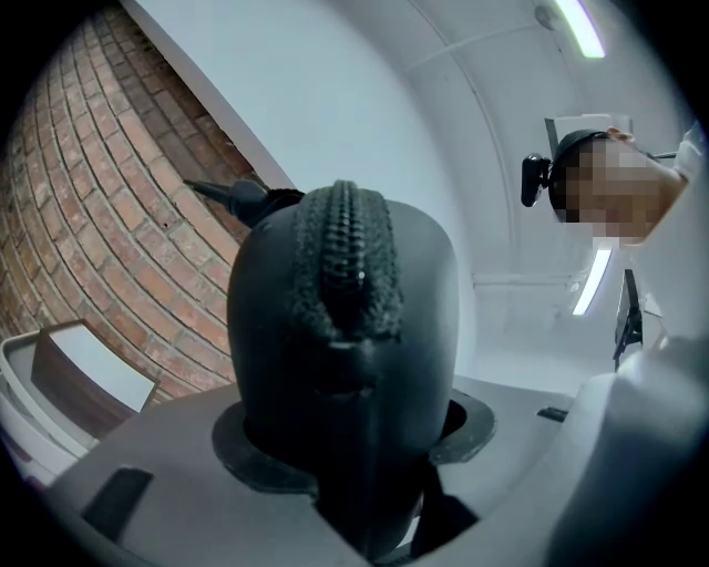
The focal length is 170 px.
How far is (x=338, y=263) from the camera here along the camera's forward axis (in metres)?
0.046

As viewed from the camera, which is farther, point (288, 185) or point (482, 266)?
point (482, 266)

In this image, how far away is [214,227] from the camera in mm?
323

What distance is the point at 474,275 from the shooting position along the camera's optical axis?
5.726 ft

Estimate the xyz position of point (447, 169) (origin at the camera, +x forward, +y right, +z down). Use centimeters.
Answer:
(100.2, 70.5, -87.7)

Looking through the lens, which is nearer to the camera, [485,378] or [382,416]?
[382,416]

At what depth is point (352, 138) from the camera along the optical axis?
0.421m

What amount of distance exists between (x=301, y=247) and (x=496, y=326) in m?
3.139

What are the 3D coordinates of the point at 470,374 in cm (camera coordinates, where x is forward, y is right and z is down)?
(216.0, 186.9, 139.1)

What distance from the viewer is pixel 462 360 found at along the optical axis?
1.592 meters

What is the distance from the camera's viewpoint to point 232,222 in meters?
0.352

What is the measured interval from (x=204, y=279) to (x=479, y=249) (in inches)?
80.48

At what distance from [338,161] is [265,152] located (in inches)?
7.71

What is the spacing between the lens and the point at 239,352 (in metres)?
0.050

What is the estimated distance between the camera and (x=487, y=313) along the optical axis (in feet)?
6.746

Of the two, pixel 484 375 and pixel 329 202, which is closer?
pixel 329 202

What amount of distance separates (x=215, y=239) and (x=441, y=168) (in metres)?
1.322
